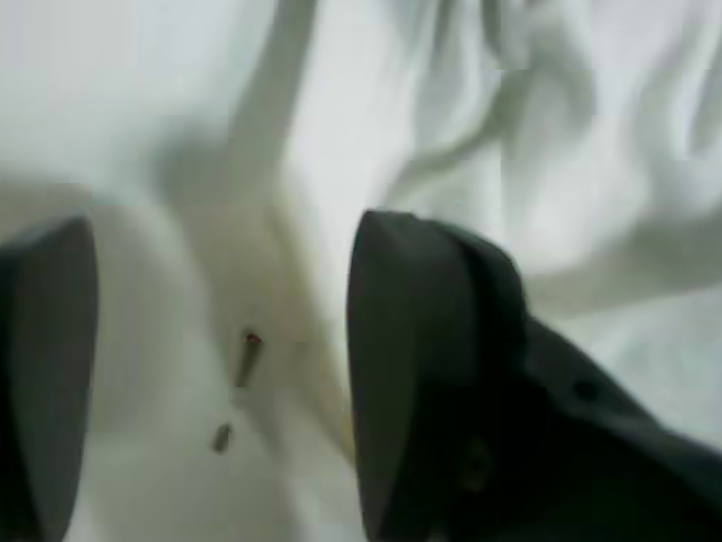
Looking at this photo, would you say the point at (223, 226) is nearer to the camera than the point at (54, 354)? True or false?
false
